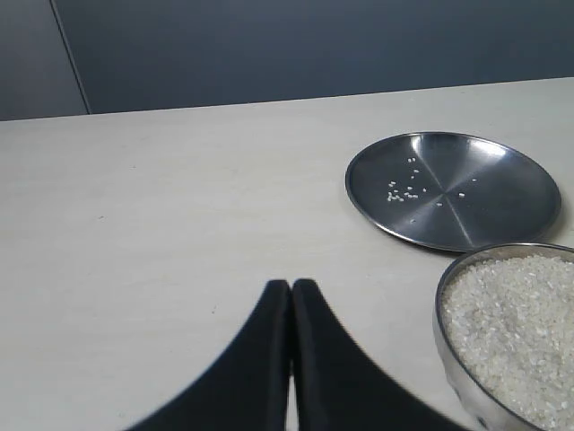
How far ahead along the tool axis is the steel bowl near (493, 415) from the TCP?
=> 6.2cm
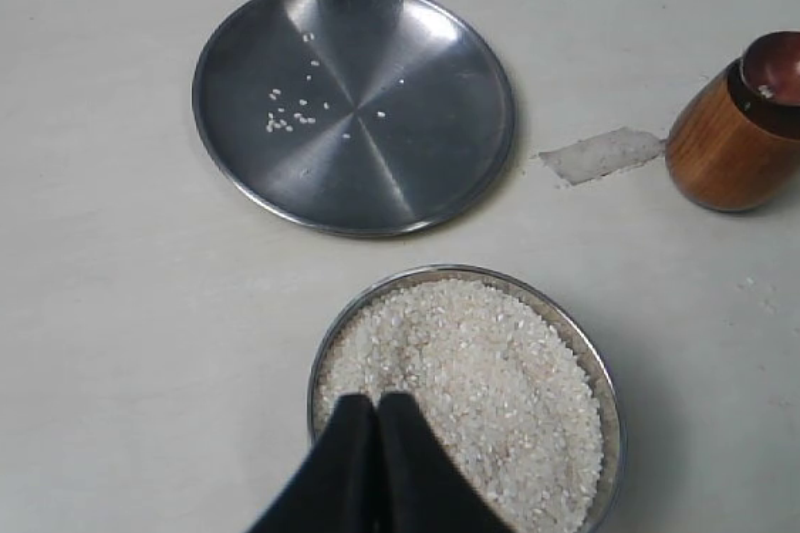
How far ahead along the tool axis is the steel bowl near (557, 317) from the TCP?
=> 19.9cm
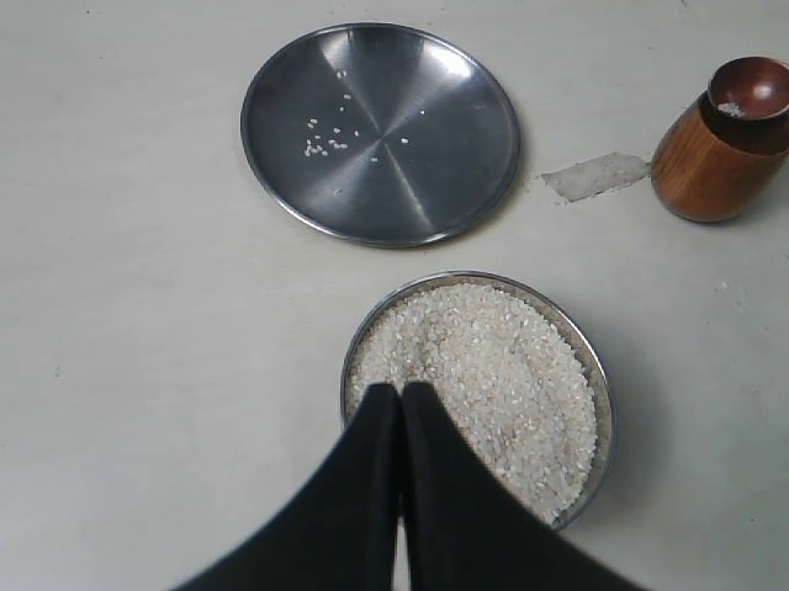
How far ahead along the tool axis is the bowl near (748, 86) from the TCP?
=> 31.4cm
